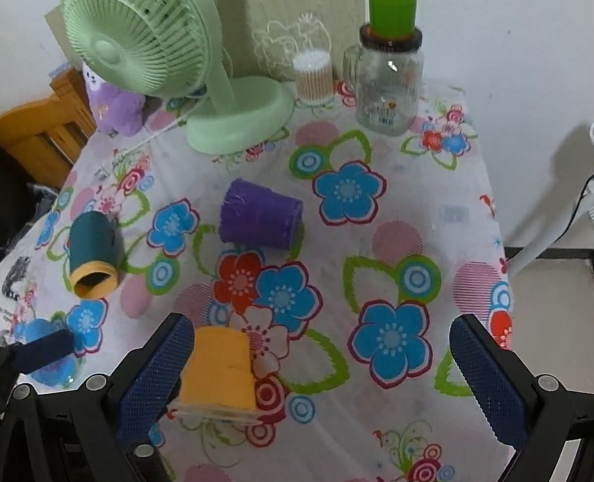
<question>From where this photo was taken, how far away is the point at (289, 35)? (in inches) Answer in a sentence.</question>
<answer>Relative to the camera, the point at (289, 35) sits at a depth of 16.0 inches.</answer>
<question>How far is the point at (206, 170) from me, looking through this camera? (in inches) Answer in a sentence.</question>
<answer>The point at (206, 170) has a depth from the camera of 16.1 inches.</answer>
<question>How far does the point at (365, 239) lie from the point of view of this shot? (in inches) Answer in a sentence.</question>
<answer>In camera coordinates, the point at (365, 239) has a depth of 12.6 inches.</answer>
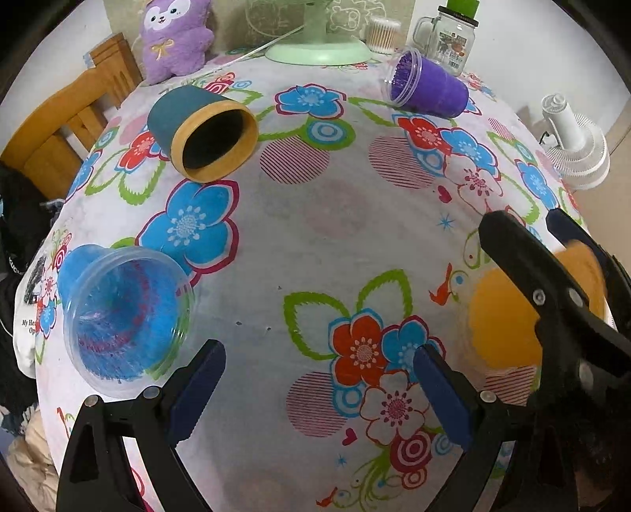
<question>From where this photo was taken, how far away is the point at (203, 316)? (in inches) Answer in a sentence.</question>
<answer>Relative to the camera, the point at (203, 316) sits at a depth of 5.2 inches.</answer>
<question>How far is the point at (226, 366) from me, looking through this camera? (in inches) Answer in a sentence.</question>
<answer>The point at (226, 366) has a depth from the camera of 4.8 inches.</answer>
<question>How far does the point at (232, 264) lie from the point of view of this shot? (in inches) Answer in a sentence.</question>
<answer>In camera coordinates, the point at (232, 264) has a depth of 5.6 inches.</answer>
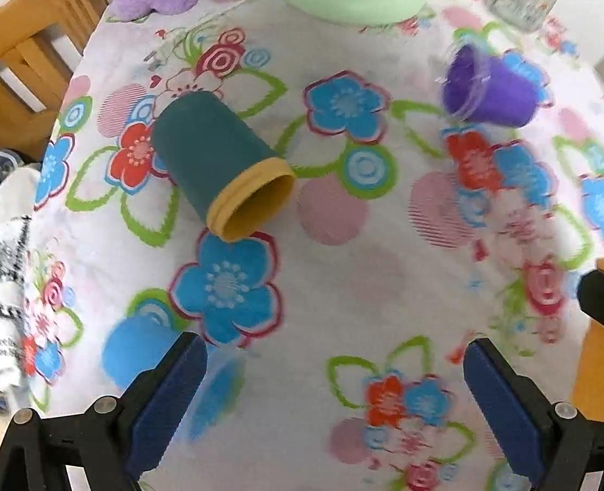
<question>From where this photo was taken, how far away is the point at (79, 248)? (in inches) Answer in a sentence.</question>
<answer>Relative to the camera, the point at (79, 248) sits at a depth of 9.7 inches.</answer>
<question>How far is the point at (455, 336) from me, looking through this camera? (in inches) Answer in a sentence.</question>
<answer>The point at (455, 336) has a depth from the camera of 8.7 inches.</answer>
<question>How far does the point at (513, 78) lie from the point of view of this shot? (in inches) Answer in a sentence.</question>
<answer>In camera coordinates, the point at (513, 78) has a depth of 8.4 inches.</answer>
